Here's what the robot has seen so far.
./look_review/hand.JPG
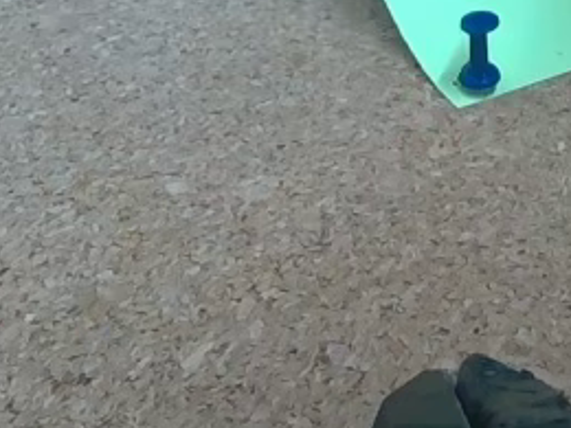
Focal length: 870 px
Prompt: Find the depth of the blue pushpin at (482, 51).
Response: 6.2 inches

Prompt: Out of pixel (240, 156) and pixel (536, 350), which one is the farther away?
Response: Pixel (240, 156)

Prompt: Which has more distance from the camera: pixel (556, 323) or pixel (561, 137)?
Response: Pixel (561, 137)

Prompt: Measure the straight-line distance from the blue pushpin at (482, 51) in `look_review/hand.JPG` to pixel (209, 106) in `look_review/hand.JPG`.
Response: 1.9 inches

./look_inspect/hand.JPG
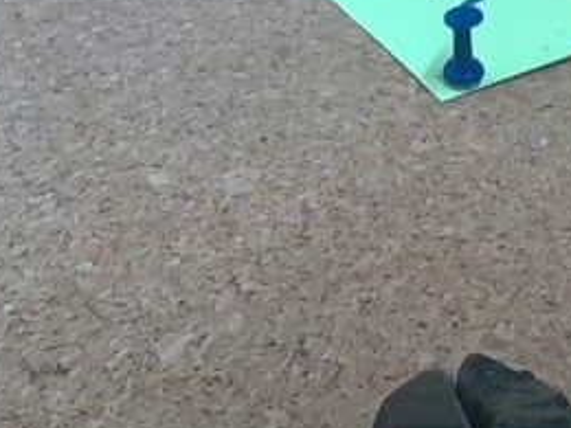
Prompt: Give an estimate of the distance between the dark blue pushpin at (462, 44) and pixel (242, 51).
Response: 1.6 inches

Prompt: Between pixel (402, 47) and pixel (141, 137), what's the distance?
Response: 2.1 inches

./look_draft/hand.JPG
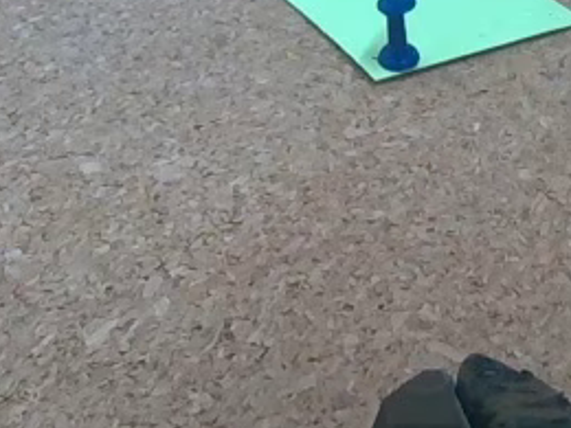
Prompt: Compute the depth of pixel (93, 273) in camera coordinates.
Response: 4.9 inches

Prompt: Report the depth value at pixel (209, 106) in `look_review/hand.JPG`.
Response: 6.2 inches

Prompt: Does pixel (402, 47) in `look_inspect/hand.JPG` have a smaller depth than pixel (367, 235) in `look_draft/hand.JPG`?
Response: Nope

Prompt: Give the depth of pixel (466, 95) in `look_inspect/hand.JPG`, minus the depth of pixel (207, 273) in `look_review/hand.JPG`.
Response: 1.2 inches

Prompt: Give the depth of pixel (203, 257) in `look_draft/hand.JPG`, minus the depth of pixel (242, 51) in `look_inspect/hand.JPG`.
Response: -1.7 inches

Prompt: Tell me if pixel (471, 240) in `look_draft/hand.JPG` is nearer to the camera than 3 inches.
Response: Nope

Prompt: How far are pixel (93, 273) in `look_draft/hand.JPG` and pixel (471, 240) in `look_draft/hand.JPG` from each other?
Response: 2.1 inches

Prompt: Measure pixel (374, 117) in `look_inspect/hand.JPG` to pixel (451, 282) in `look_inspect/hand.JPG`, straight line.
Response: 1.6 inches

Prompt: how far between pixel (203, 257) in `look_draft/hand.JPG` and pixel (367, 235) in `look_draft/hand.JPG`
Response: 1.0 inches

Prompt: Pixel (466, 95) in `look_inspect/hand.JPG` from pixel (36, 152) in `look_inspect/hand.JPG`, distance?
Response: 2.9 inches

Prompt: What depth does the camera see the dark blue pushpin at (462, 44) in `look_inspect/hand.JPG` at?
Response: 6.2 inches

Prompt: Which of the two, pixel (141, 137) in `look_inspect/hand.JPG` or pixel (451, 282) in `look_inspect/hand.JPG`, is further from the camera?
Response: Pixel (141, 137) in `look_inspect/hand.JPG`

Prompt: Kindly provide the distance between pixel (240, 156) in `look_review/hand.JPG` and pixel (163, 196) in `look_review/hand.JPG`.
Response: 0.6 inches

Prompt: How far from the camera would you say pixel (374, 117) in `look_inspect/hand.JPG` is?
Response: 6.0 inches

